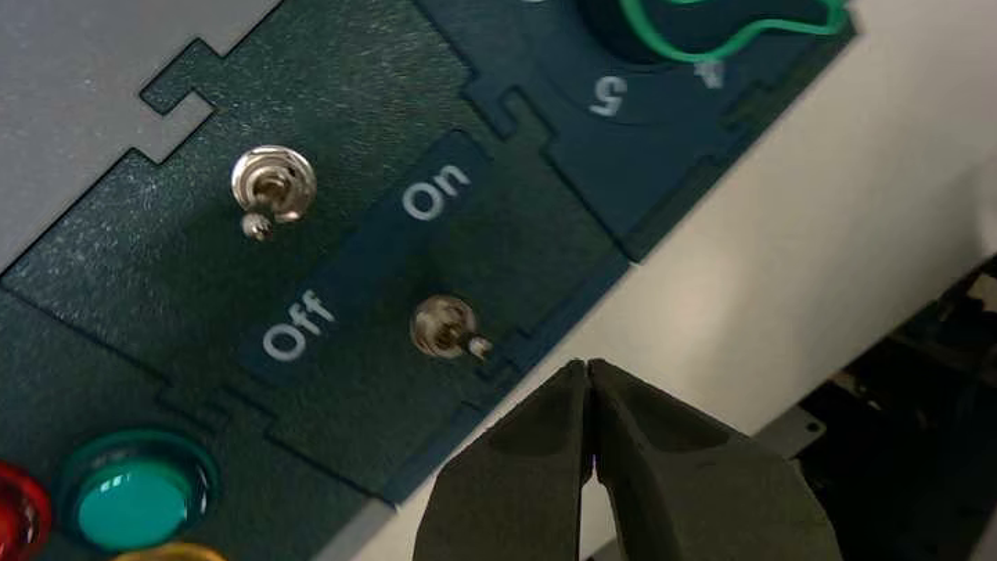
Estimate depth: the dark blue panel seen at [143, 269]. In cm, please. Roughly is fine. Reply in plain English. The dark blue panel seen at [143, 269] appears at a camera distance of 13cm.
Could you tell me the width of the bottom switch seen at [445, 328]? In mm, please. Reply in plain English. The bottom switch seen at [445, 328] is approximately 17mm in width.
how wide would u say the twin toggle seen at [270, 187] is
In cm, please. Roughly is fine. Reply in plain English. Measured across, the twin toggle seen at [270, 187] comes to 2cm.
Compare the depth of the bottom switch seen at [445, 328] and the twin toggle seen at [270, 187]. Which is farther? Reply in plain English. Of the two, the bottom switch seen at [445, 328] and the twin toggle seen at [270, 187], the farther is the bottom switch.
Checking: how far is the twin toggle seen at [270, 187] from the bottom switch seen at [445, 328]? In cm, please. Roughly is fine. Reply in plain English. The bottom switch seen at [445, 328] lies at a distance from the twin toggle seen at [270, 187] of about 5cm.
